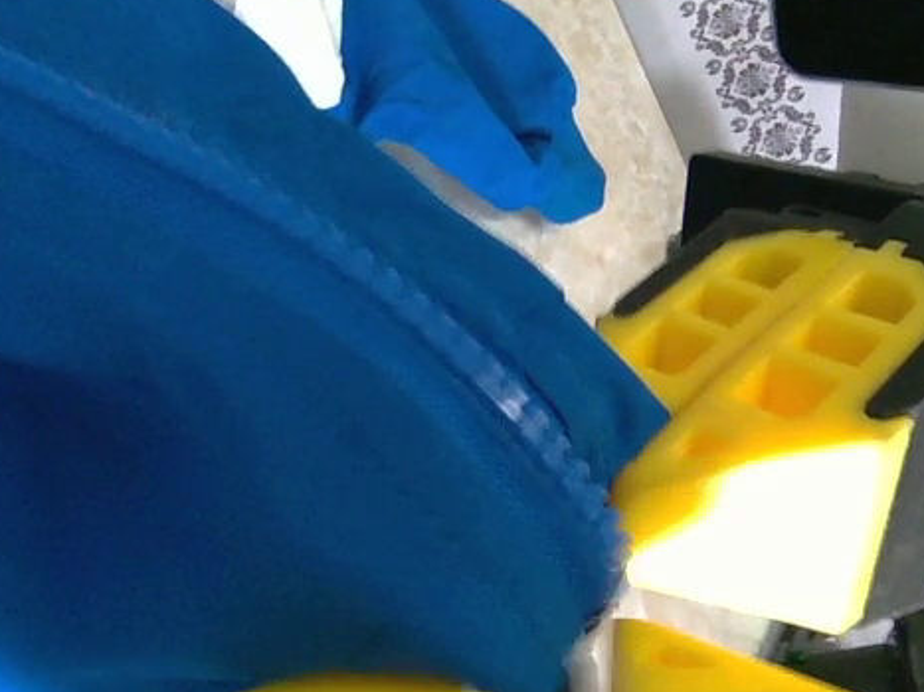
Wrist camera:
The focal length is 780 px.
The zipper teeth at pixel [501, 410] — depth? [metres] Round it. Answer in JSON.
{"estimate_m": 0.08}
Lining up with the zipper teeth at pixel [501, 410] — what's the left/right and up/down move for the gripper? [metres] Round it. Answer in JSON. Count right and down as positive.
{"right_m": -0.01, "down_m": -0.03}
